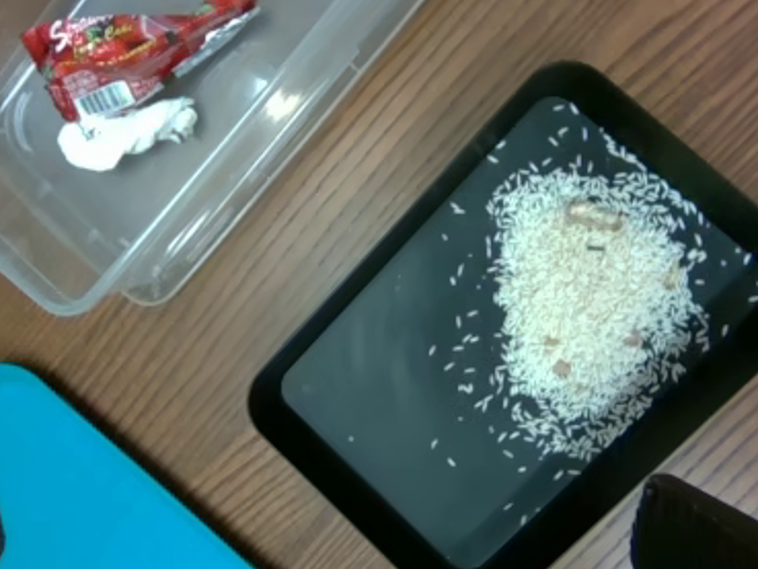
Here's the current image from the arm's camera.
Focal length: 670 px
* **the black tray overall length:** 293 mm.
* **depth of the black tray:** 405 mm.
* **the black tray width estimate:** 200 mm.
